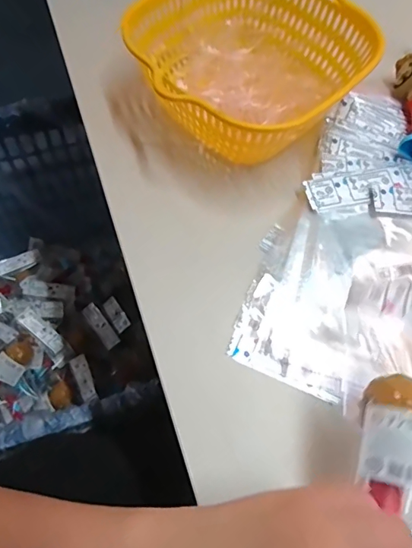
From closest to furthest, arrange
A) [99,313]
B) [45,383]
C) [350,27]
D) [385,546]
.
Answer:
[385,546]
[350,27]
[45,383]
[99,313]

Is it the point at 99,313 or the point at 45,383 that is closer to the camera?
the point at 45,383

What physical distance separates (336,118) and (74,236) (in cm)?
89.5

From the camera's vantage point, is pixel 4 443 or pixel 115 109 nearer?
pixel 115 109

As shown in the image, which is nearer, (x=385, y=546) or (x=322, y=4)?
(x=385, y=546)

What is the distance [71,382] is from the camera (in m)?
0.825

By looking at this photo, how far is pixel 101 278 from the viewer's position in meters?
1.051

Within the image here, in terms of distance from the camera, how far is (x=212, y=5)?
0.473 meters

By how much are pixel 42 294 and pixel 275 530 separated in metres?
0.803

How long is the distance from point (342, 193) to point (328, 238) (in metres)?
0.047

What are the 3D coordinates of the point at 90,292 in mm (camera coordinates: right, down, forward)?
(-256, 42, 1010)

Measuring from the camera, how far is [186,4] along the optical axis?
1.487 feet

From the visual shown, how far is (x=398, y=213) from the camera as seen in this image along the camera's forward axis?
40.8cm

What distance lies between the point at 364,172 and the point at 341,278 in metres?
0.114

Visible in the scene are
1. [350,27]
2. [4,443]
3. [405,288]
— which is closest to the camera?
[405,288]

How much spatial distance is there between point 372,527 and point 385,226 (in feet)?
0.878

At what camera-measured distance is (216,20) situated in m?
0.481

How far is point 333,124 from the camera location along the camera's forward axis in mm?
451

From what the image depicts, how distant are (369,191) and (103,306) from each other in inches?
26.82

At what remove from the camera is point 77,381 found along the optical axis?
82.3cm

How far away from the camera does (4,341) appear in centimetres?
81.1

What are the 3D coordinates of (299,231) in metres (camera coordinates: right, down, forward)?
(0.081, -0.036, 0.396)

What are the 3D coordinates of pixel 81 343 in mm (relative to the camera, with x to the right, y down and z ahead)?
(-241, 135, 879)
